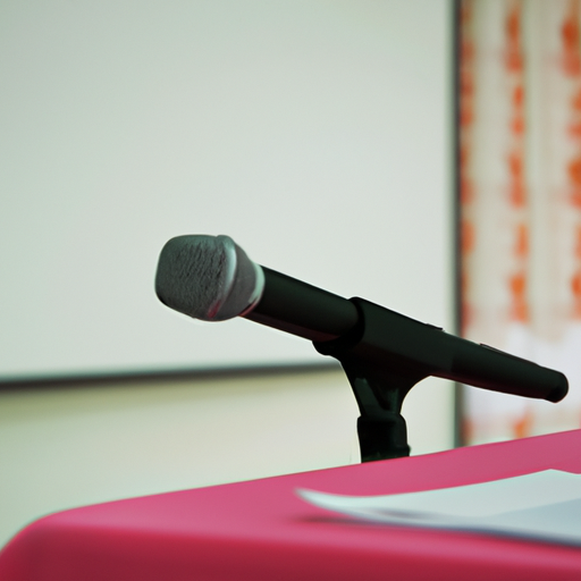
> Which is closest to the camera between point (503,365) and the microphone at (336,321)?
microphone at (336,321)
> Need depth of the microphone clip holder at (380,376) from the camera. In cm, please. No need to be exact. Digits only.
58
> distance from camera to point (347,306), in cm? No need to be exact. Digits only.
53
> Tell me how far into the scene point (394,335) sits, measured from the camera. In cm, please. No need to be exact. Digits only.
56
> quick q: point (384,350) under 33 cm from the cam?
no
